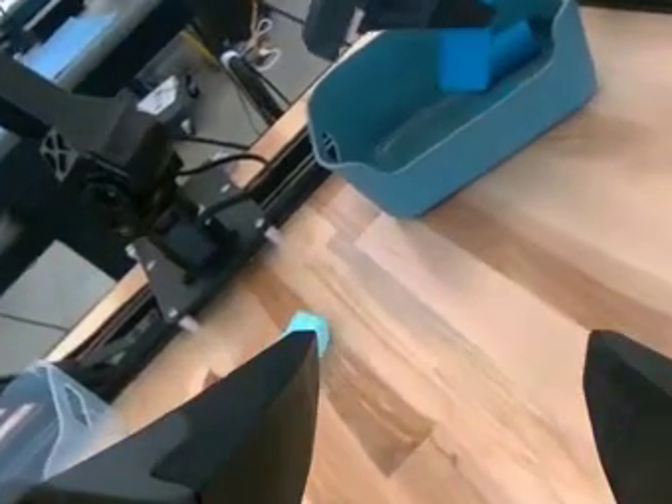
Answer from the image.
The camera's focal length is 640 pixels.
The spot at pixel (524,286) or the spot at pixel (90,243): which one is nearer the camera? The spot at pixel (524,286), by the look of it.
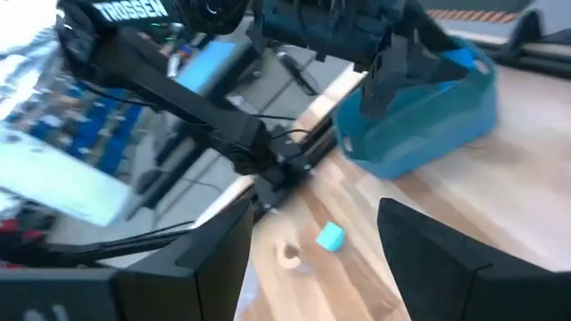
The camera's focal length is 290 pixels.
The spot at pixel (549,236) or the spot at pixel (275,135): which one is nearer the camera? The spot at pixel (549,236), by the look of it.
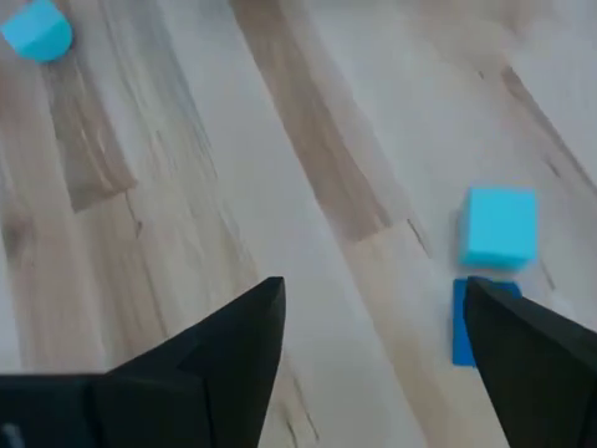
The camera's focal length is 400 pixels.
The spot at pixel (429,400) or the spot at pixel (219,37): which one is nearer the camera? The spot at pixel (429,400), by the look of it.
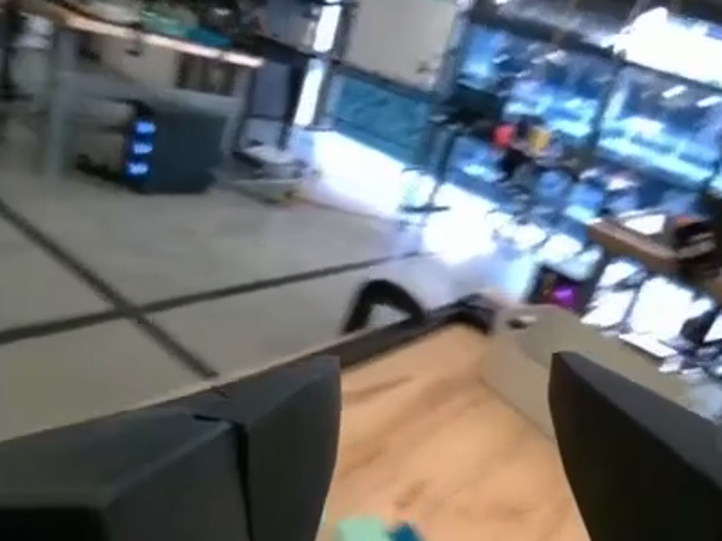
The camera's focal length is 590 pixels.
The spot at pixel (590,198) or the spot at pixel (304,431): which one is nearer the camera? The spot at pixel (304,431), by the look of it.
